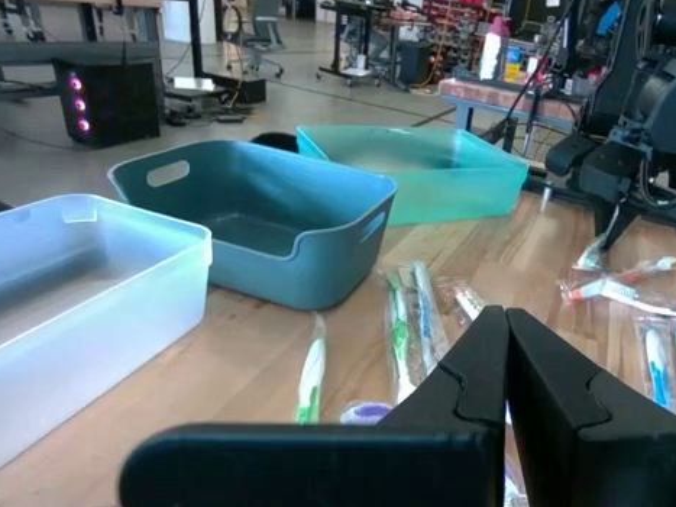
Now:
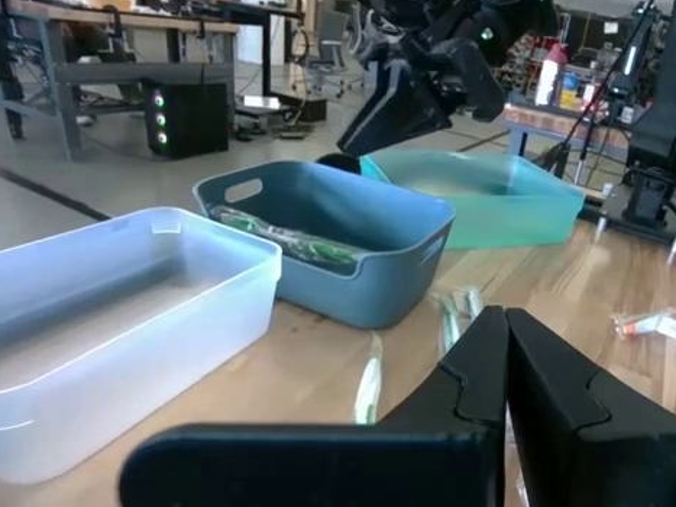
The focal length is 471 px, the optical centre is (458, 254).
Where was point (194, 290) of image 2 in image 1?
[116, 280]
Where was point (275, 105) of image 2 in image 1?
[209, 86]
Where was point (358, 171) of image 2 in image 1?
[295, 150]
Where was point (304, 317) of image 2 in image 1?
[243, 304]
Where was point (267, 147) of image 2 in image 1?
[203, 131]
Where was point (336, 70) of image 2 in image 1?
[273, 48]
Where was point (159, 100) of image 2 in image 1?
[76, 83]
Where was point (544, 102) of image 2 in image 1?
[489, 76]
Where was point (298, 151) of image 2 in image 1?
[238, 134]
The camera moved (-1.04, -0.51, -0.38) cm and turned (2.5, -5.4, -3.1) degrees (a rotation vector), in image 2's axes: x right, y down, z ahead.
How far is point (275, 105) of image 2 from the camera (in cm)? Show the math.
Match in image 1: (209, 86)
Lens distortion: small
With the camera's turn undone = (209, 86) rotated by (-2.5, 5.4, 3.1) degrees = (275, 104)
Disparity in y = 104 - 105 = -1 px, too small to triangulate
Depth by eye ≈ 422.3 cm
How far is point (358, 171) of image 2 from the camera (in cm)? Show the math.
Match in image 1: (295, 150)
Lens distortion: small
With the camera's turn undone = (295, 150) rotated by (-2.5, 5.4, 3.1) degrees = (349, 167)
Disparity in x = 349 - 358 = -9 px, too small to triangulate
Depth by eye ≈ 64.4 cm
